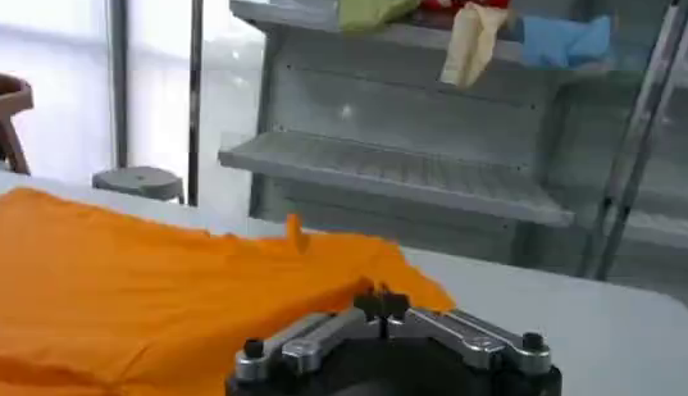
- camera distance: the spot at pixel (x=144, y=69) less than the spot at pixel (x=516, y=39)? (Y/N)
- N
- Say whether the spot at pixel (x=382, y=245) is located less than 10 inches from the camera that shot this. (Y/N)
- N
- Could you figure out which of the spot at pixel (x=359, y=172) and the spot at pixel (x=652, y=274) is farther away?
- The spot at pixel (x=652, y=274)
